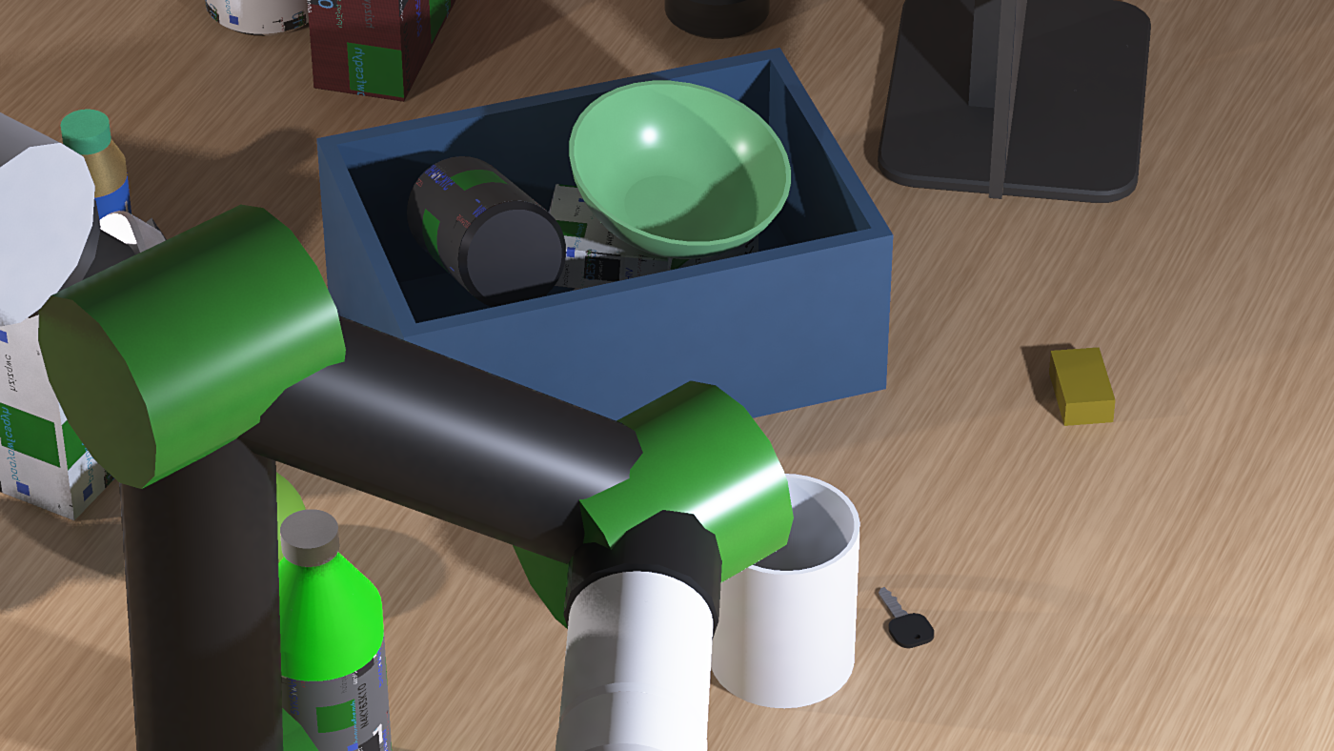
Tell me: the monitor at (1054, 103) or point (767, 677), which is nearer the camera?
Point (767, 677)
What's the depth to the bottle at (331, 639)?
204cm
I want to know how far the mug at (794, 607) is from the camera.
214cm
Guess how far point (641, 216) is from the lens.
237cm
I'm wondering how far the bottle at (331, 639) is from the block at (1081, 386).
56cm
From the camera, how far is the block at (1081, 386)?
237cm
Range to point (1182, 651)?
223cm
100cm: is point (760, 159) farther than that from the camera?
Yes
